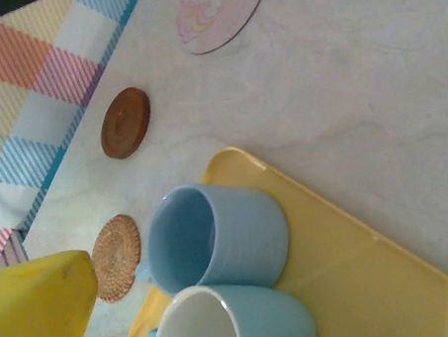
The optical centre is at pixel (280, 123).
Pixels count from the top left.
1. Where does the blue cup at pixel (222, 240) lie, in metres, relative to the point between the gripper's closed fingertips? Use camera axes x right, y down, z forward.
(-0.045, 0.052, 0.198)
